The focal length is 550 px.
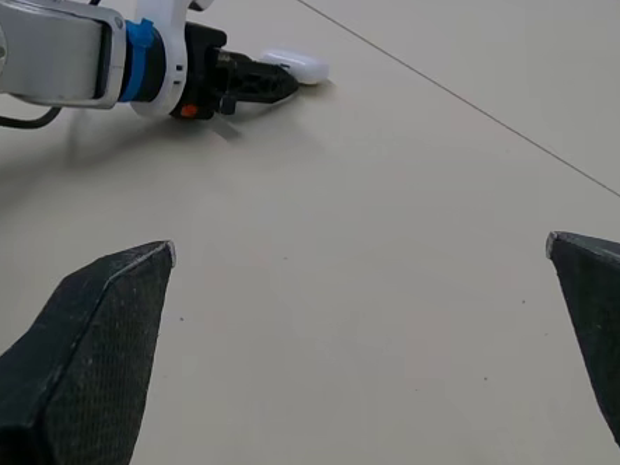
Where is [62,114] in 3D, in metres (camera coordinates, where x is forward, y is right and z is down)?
(0.382, -0.176, -0.084)

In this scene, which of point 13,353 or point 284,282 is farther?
point 284,282

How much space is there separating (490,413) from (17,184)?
28.2 centimetres

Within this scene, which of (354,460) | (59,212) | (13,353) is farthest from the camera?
(59,212)

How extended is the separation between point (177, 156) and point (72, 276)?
0.281 m

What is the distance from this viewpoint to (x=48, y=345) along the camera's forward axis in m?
0.066

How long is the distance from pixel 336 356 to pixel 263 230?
0.092 m

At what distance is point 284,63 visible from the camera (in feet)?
1.398

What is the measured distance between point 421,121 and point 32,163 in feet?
0.873

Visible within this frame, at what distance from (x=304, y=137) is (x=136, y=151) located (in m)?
0.111

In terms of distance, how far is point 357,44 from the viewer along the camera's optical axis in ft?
1.715

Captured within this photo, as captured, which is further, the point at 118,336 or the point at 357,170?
the point at 357,170

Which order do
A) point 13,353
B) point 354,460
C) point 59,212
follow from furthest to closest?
point 59,212 > point 354,460 > point 13,353

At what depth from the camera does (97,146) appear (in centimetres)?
35.3

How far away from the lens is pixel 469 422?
212mm

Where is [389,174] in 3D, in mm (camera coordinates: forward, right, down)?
(344, 51, -37)

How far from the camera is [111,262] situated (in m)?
0.083

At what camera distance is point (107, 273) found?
0.079 meters

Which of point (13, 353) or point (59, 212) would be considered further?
point (59, 212)

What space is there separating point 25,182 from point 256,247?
0.148 m

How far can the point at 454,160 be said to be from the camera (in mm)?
359

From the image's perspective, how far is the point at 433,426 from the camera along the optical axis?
8.28 inches

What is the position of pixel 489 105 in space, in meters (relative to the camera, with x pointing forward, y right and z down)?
(0.421, 0.142, -0.100)
